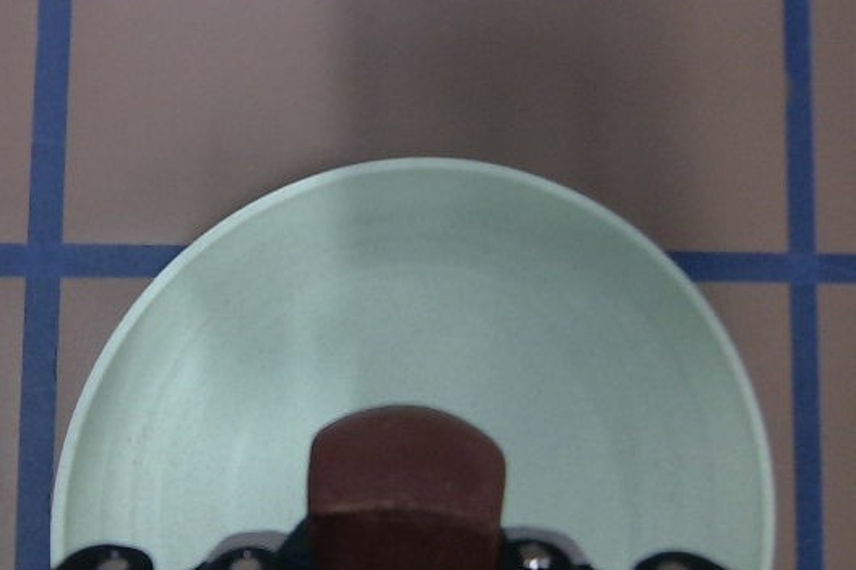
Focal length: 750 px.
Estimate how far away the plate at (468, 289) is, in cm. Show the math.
Physical span ≈ 17.9 cm
Edges: (97, 363), (743, 373)
Span in pixels = √((743 − 97)² + (373 − 363)²) = 646 px
Distance from the camera = focal length × physical span ÷ span in pixels = 750 × 17.9 ÷ 646 = 20.8 cm
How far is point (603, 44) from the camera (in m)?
0.243
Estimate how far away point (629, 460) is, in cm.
22.9
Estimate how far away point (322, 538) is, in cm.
12.0
